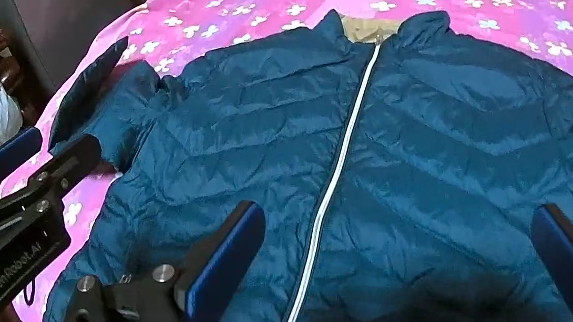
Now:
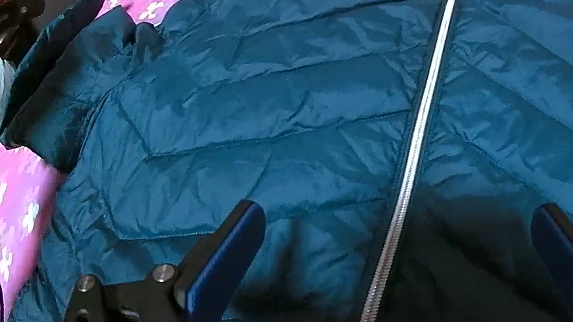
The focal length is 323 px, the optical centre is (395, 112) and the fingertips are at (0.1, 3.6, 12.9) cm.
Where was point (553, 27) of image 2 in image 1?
[436, 71]
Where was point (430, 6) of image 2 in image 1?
[358, 65]
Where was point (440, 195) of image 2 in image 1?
[358, 168]
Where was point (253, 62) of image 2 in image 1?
[252, 103]
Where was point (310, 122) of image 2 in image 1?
[287, 135]
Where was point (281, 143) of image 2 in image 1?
[272, 146]
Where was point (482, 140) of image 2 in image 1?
[382, 139]
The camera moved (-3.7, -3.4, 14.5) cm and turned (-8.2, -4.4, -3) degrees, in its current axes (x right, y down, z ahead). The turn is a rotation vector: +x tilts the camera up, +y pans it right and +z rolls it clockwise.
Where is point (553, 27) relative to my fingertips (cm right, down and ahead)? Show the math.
Match in image 1: (436, 71)
Lens distortion: too large to triangulate
Depth by eye ~ 21.1 cm
Right of the camera ~ 11.6 cm
Down from the camera ~ -6.2 cm
From the fingertips = (right, down, depth) - fingertips = (11.6, -6.2, 21.1) - (0.1, 3.6, 12.9) = (11.5, -9.8, 8.2) cm
Between the fingers? no
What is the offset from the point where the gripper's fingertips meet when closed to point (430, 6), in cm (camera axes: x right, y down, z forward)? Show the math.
Match in image 1: (358, 65)
Lens distortion: small
Without the rotation = (358, 65) rotated by (8.2, 4.4, 3) degrees = (386, 16)
Parallax in x = 386 - 430 = -44 px
Pixels from centre = 386 - 395 = -9 px
Depth = (focal length * move right - pixels from centre * move ahead) / parallax = (323 * (-3.7) - (-9) * 14.5) / (-44) = (-1195.1 - (-130.5)) / (-44) = -1064.6 / (-44) = 24.2 cm
Right of the camera ~ 2.7 cm
Down from the camera ~ -8.3 cm
From the fingertips = (right, down, depth) - fingertips = (2.7, -8.3, 24.2) - (0.1, 3.6, 12.9) = (2.6, -11.9, 11.3) cm
Between the fingers? no
